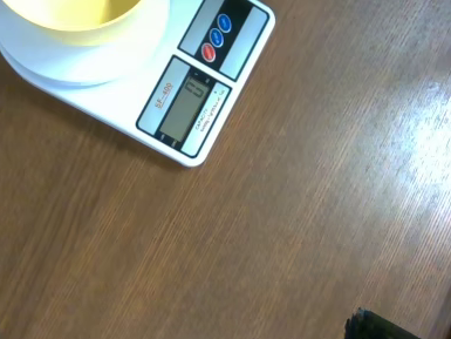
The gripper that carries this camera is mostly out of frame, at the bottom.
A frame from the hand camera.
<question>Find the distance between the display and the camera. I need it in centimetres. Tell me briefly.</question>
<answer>Approximately 30.8 centimetres.</answer>
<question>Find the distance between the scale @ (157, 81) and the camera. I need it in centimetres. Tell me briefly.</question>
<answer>Approximately 30.5 centimetres.</answer>
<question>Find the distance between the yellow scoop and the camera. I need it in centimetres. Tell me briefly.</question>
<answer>Approximately 29.0 centimetres.</answer>
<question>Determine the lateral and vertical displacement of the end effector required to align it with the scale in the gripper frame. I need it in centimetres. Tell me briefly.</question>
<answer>Just 1.4 centimetres to the left and 1.8 centimetres up.</answer>
